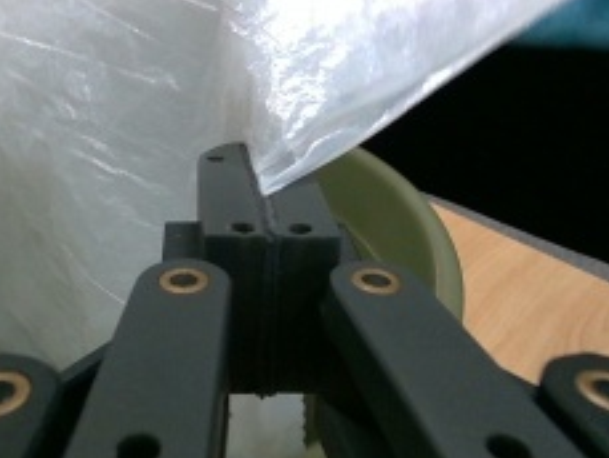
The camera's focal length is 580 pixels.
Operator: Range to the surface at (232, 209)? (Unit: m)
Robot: ~0.094 metres
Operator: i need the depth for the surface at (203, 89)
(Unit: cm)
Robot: ~14.7 centimetres
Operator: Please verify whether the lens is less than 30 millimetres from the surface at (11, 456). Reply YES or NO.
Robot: NO
